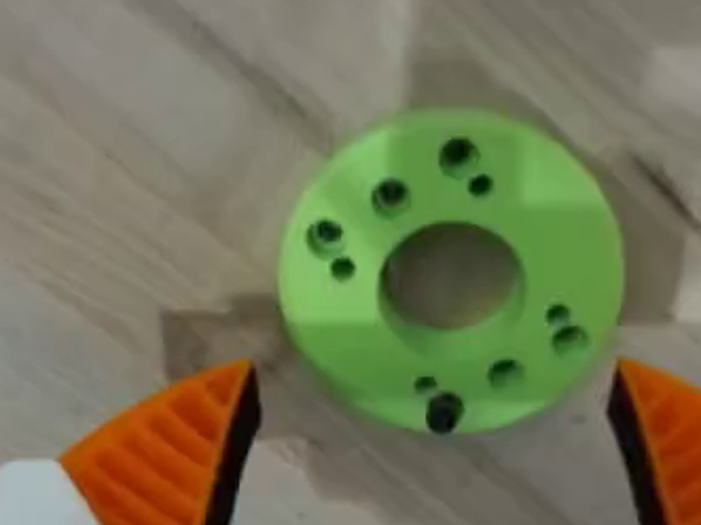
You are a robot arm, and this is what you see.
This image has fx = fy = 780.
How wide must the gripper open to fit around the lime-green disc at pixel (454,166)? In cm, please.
8.6 cm
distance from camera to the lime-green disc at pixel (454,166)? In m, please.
0.185 m
